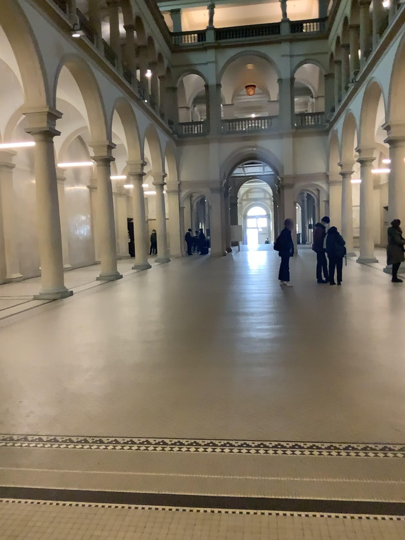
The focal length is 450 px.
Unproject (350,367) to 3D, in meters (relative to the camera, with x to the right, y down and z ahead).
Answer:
(1.59, 1.10, 4.78)

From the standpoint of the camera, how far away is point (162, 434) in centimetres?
347

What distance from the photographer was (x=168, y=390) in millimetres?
4383

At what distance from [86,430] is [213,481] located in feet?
4.11

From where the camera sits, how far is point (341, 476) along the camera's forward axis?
2.79 m

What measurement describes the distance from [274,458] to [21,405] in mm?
2407

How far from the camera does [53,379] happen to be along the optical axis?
15.4 ft

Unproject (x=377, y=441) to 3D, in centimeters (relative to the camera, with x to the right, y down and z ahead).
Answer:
(127, 128, 322)

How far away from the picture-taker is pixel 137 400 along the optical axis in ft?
13.6

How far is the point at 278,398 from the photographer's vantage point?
407 cm

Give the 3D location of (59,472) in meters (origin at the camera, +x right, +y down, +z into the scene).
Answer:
(-0.95, 1.38, 2.96)

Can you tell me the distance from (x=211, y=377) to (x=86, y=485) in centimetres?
205

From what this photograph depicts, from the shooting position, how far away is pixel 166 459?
3.08 metres

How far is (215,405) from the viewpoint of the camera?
3.99 meters

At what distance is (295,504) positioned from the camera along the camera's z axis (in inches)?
99.7
